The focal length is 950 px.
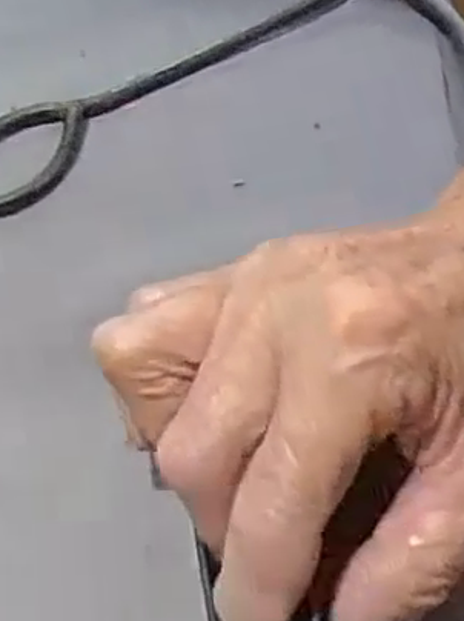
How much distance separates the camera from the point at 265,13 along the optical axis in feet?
1.229

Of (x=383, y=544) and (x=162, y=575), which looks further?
(x=162, y=575)

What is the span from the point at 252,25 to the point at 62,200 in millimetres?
112

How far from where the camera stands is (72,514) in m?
0.257

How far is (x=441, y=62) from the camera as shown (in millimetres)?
368

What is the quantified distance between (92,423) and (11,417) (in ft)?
0.081

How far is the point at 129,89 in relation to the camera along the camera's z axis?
35.8 centimetres

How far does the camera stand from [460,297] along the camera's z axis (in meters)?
0.213

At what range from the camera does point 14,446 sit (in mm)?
272

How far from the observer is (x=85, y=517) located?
256mm

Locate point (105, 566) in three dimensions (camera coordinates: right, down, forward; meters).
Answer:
(-0.032, 0.064, 0.252)

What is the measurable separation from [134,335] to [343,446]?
5.4 centimetres

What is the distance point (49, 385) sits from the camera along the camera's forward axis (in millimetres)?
285

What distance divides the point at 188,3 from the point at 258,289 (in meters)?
0.207

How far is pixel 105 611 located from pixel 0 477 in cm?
4.6

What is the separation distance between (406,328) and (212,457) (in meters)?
0.049

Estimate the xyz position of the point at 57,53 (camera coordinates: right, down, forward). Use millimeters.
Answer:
(-72, -106, 379)

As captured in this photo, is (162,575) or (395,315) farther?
(162,575)

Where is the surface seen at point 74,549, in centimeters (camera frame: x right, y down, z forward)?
(-4.1, 6.1, 25.4)

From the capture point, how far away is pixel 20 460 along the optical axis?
0.268 metres
